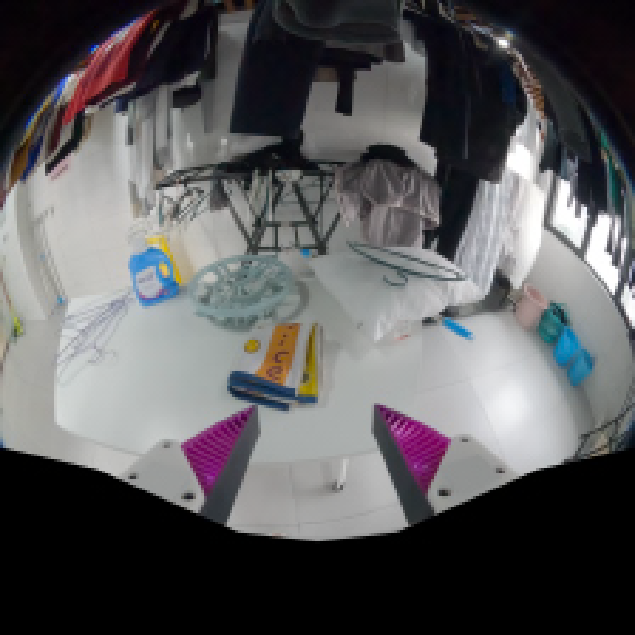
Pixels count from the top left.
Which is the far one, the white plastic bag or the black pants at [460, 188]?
the black pants
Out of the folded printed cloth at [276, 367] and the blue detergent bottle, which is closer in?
the folded printed cloth
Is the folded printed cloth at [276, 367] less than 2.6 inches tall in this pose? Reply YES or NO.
YES
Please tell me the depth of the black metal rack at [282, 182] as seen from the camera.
around 42.7 inches
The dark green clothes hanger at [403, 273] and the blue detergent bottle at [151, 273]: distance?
around 29.6 inches
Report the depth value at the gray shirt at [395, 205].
around 43.0 inches
